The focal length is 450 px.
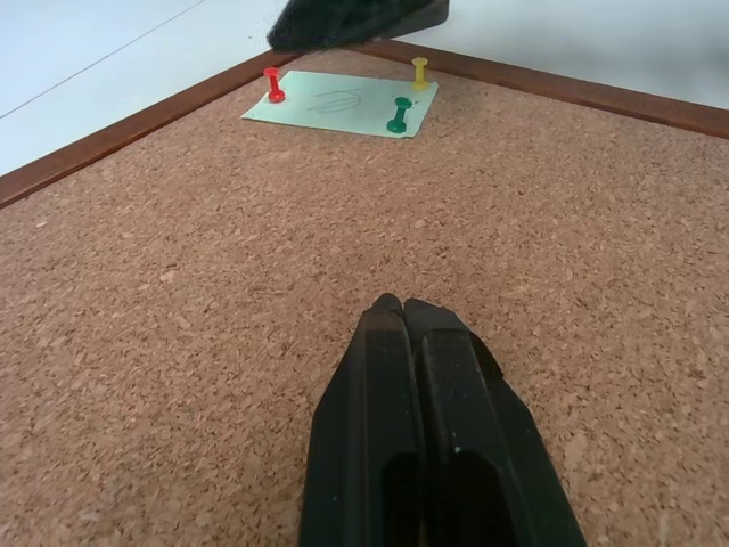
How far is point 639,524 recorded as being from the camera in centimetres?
7.9

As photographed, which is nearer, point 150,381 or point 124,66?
point 150,381

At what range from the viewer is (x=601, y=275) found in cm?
12.0

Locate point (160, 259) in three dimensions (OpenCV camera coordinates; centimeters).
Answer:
(-6.0, -0.4, 13.4)

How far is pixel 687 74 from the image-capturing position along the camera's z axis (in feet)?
0.698

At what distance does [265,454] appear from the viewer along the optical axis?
9.2cm

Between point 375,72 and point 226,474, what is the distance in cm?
18.9

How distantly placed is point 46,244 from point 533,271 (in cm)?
14.8

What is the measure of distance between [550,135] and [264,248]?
0.374 feet

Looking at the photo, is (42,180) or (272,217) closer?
(272,217)

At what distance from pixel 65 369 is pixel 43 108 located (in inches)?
7.85

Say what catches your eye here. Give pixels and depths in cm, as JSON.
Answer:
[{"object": "red pushpin", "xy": [275, 83], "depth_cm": 20.0}, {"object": "pale green note", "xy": [342, 104], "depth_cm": 19.6}, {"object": "yellow pushpin", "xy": [420, 72], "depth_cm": 20.2}, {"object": "green pushpin", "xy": [400, 115], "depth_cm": 17.8}]

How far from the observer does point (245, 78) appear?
219mm

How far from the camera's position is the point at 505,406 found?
2.81 inches

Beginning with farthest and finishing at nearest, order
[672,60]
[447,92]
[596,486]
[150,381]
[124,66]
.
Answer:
[124,66]
[672,60]
[447,92]
[150,381]
[596,486]

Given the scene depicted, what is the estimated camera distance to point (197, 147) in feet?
0.585

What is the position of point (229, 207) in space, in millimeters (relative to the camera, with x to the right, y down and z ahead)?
(-44, -21, 149)

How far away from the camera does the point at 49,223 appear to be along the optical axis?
5.90 inches
